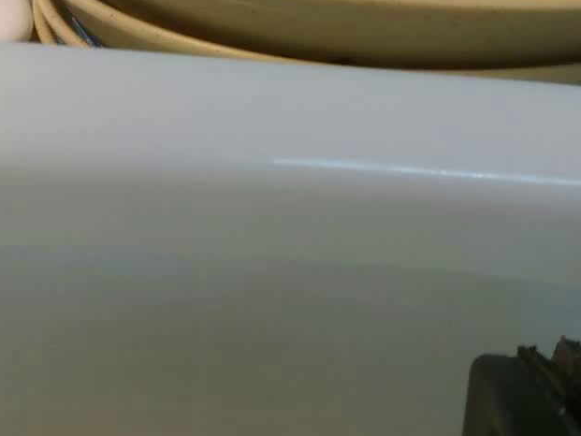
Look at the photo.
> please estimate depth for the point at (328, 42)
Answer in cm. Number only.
18.6
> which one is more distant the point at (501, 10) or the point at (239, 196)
point at (501, 10)
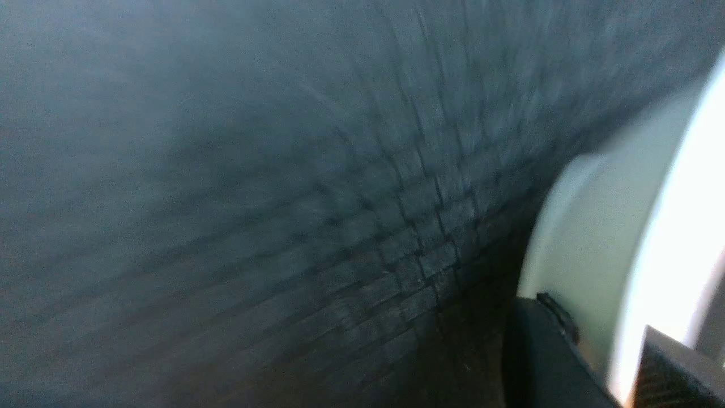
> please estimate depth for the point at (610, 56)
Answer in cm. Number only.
15.7
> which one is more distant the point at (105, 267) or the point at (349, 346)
point at (349, 346)
